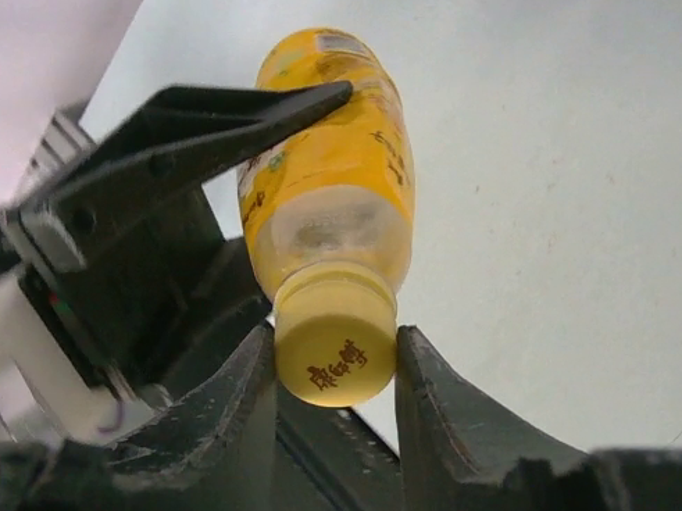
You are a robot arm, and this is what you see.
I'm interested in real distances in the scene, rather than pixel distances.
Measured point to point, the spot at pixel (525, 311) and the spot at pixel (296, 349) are 29.8 centimetres apart.
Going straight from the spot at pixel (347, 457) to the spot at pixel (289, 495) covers 6.3 centimetres.
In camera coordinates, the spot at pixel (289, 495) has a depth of 47.2 centimetres.
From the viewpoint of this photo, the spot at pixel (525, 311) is 39.7 centimetres away.
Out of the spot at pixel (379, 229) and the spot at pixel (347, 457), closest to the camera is the spot at pixel (379, 229).
